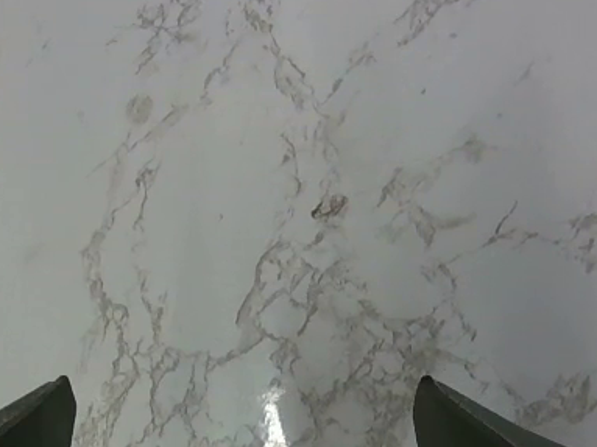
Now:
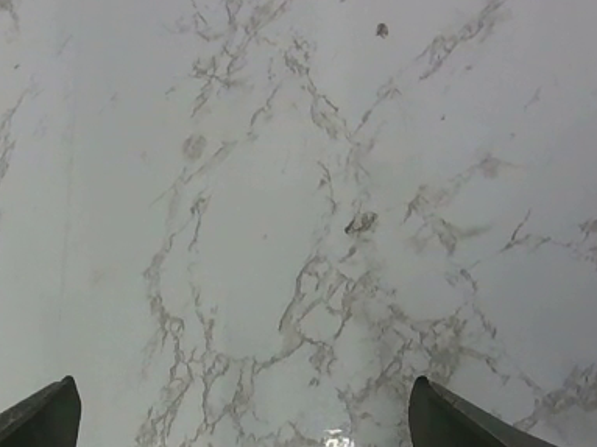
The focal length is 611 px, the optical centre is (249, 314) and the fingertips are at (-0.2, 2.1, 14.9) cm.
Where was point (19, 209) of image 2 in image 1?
out of view
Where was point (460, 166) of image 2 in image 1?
[441, 148]
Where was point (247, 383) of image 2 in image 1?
[200, 381]
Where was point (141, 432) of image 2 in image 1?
[80, 431]
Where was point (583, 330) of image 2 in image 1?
[570, 337]
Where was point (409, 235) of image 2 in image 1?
[382, 223]
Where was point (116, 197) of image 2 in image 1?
[48, 162]
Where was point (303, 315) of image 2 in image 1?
[263, 307]
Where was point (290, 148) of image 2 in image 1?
[250, 117]
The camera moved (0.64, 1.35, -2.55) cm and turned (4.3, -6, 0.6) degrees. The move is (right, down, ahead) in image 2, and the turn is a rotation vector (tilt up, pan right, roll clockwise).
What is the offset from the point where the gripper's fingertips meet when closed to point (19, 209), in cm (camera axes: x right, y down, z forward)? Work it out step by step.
Match in image 1: out of view, so can't triangulate
Estimated depth ≈ 34.1 cm
Right of the camera = (x − centre x) × depth / focal length = (19 − 249) × 34.1 / 611 = -12.8 cm
Down from the camera = (y − centre y) × depth / focal length = (209 − 314) × 34.1 / 611 = -5.9 cm
Offset = (right, down, depth) − fingertips = (-12.8, -5.9, 34.1) − (-0.2, 2.1, 14.9) = (-12.6, -8.0, 19.2) cm
Between the fingers? no
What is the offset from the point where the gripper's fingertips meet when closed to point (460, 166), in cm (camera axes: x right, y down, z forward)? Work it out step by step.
Match in image 1: (441, 148)
Lens distortion: small
With the camera's turn undone = (441, 148) rotated by (-4.3, 6, -0.6) degrees = (508, 189)
Parallax in x = 508 − 460 = 48 px
Pixels from centre = 508 − 249 = 259 px
Depth = (focal length × move right − pixels from centre × move ahead) / parallax = (611 × 0.64 − 259 × (-2.55)) / 48 = (391.04 − (-660.45)) / 48 = 1051.49 / 48 = 21.9 cm
Right of the camera = (x − centre x) × depth / focal length = (460 − 249) × 21.9 / 611 = 7.6 cm
Down from the camera = (y − centre y) × depth / focal length = (166 − 314) × 21.9 / 611 = -5.3 cm
Offset = (right, down, depth) − fingertips = (7.6, -5.3, 21.9) − (-0.2, 2.1, 14.9) = (7.8, -7.4, 7.0) cm
Between the fingers? no
